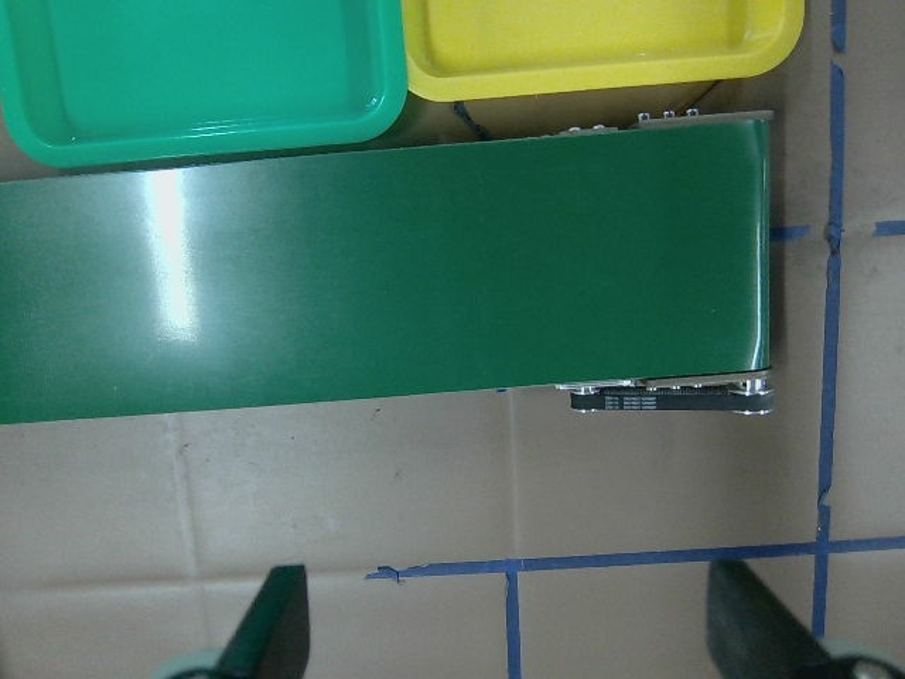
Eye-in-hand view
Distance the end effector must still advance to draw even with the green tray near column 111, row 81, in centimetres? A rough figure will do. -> Estimated 30 cm.
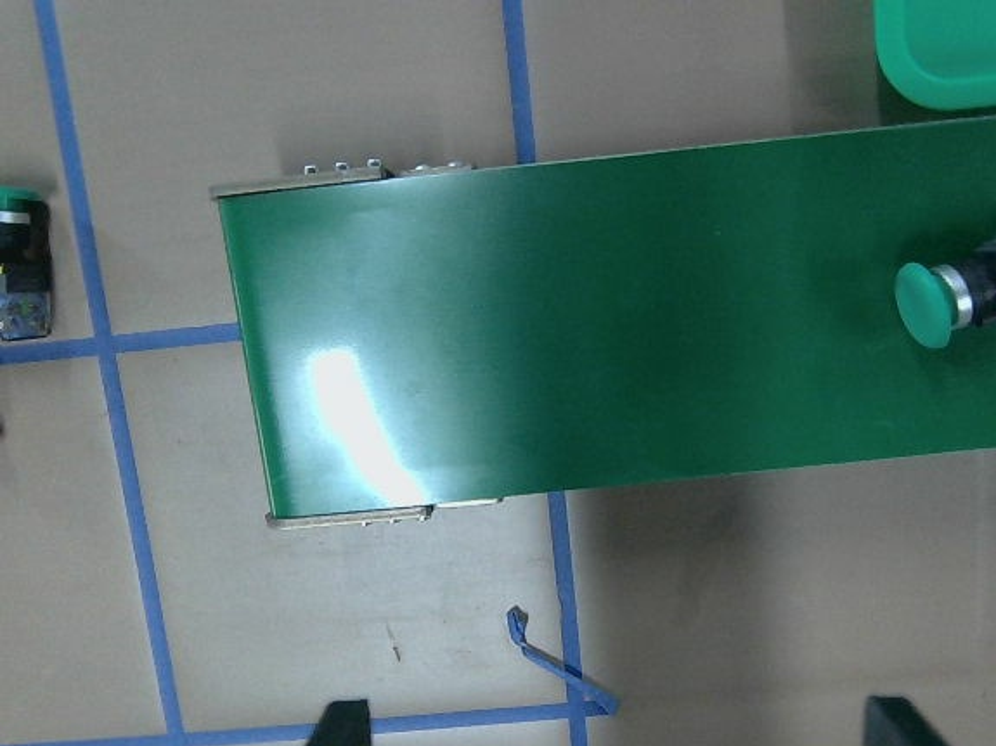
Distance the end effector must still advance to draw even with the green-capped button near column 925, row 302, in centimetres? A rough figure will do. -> Estimated 19 cm.
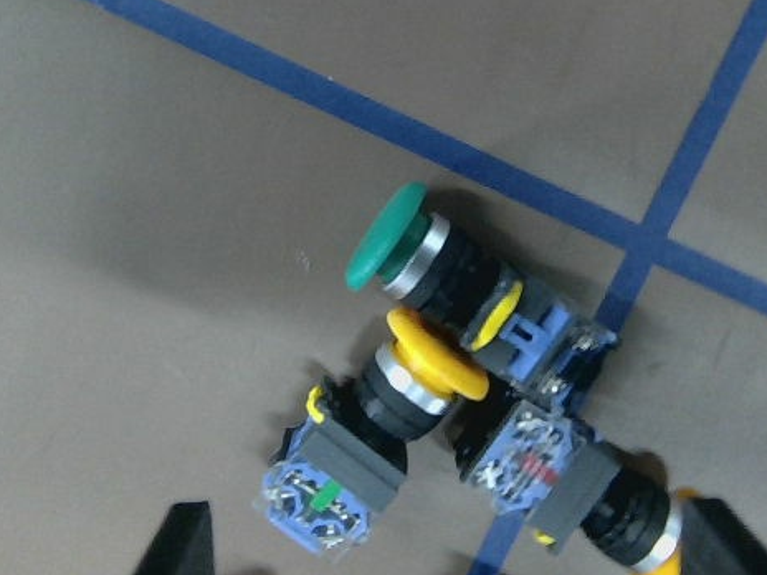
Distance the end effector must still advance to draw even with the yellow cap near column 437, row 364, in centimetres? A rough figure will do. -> Estimated 6 cm.
